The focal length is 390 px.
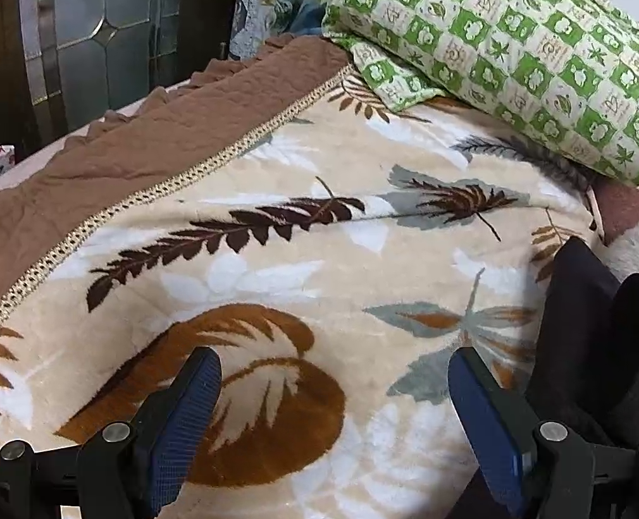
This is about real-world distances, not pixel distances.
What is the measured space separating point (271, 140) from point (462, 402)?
34.3 cm

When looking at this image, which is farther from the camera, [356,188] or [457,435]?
[356,188]

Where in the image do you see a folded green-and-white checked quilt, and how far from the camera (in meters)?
(502, 18), 0.350 meters

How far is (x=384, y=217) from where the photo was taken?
0.345 meters

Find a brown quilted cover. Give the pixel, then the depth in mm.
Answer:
(98,158), 300 mm

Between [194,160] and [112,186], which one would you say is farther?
[194,160]

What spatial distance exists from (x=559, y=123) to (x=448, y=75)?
15.0 centimetres

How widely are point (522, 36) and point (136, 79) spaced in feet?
2.410

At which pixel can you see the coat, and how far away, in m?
(629,346), 0.195 m

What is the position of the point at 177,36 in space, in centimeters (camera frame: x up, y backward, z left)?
(48.7, -71.5, 31.8)

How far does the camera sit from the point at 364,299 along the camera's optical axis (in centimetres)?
27.5

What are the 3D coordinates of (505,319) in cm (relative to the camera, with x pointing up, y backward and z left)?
(-5.1, -29.6, -15.4)

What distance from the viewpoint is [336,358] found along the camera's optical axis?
0.750ft

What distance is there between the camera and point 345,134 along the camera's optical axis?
1.363 feet

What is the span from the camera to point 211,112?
0.386 metres

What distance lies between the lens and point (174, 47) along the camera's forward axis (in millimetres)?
733

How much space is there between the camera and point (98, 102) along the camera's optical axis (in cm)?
66.0

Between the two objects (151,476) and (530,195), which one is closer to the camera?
(151,476)

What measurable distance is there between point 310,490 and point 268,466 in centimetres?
2.6

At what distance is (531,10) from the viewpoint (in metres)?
0.333
